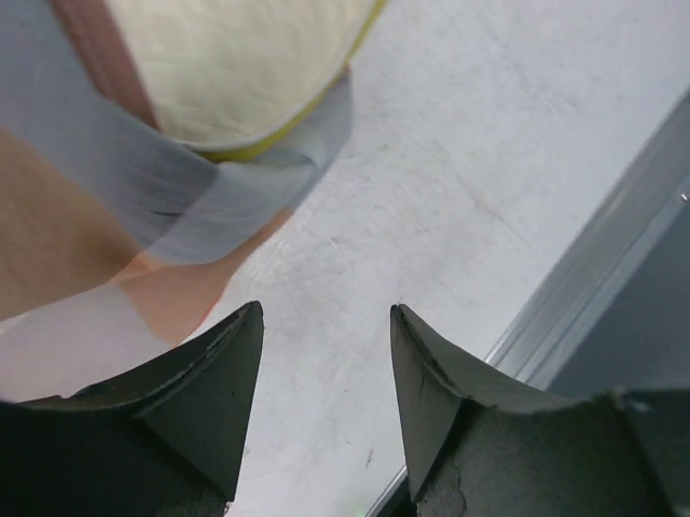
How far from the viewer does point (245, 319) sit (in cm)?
12.4

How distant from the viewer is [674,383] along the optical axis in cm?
49.3

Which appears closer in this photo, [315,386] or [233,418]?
[233,418]

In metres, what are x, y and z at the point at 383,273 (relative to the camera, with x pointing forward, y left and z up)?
(0.303, -0.029, -0.007)

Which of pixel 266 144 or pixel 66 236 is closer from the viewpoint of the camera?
pixel 266 144

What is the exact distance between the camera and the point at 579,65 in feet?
1.052

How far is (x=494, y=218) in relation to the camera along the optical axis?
1.079 ft

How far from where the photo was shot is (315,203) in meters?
0.270

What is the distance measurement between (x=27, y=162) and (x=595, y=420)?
23.9cm

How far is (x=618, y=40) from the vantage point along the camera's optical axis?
32.8 cm

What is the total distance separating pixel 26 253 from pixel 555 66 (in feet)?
1.180

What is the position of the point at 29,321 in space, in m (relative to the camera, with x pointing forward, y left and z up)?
(0.210, 0.157, -0.029)

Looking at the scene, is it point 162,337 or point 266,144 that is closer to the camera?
point 266,144

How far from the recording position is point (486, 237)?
33.1 cm

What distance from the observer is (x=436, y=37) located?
10.64 inches

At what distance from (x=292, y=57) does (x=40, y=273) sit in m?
0.163
